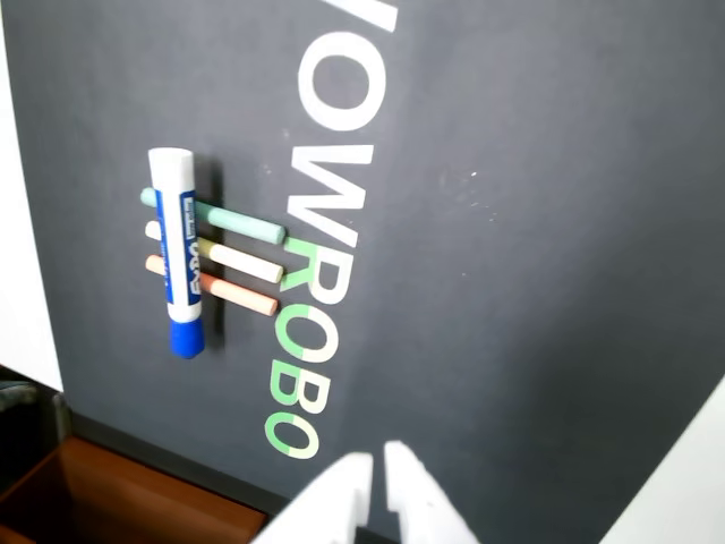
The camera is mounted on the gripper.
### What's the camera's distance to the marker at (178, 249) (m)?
about 0.200m

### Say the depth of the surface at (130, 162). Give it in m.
about 0.218m

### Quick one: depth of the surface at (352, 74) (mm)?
about 170mm

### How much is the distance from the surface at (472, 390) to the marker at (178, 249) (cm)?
about 17.1cm

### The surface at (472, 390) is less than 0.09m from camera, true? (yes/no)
no

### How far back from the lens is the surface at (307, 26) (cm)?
about 16.8cm

